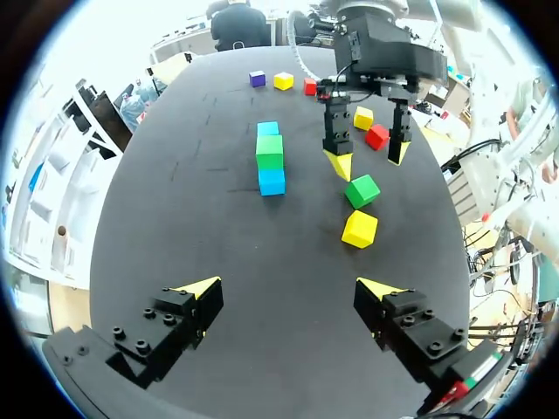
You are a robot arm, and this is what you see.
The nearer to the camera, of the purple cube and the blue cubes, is the blue cubes.
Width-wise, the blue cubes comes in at 3.1 centimeters.
